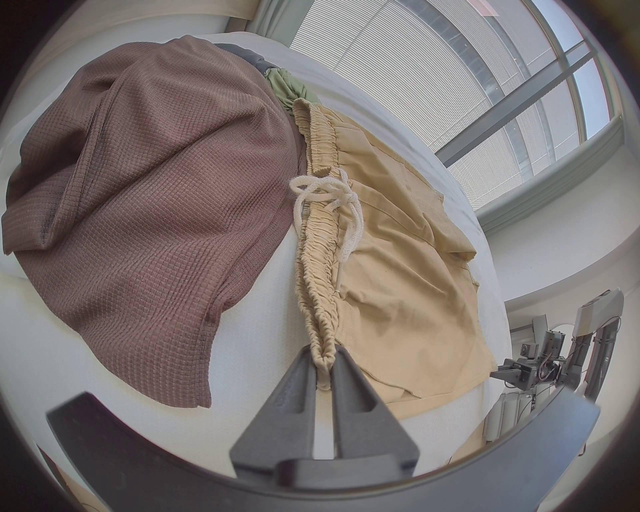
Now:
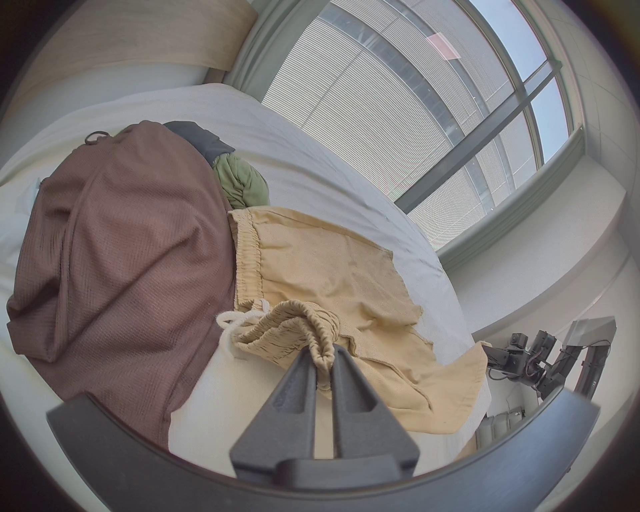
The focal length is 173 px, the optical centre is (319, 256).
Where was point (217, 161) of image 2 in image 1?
[269, 72]
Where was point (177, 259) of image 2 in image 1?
[241, 133]
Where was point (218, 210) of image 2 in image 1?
[277, 107]
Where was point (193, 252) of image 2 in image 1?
[257, 131]
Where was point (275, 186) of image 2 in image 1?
hidden
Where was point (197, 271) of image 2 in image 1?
[262, 150]
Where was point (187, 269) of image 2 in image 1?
[252, 145]
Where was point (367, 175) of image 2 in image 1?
[405, 123]
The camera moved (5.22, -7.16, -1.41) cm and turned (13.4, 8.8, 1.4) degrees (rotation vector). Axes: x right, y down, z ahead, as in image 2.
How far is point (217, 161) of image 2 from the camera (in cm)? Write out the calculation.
In image 1: (269, 72)
Lens distortion: too large to triangulate
Estimated depth ≈ 23.0 cm
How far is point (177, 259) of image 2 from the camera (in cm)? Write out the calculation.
In image 1: (241, 133)
Lens distortion: too large to triangulate
Estimated depth ≈ 13.4 cm
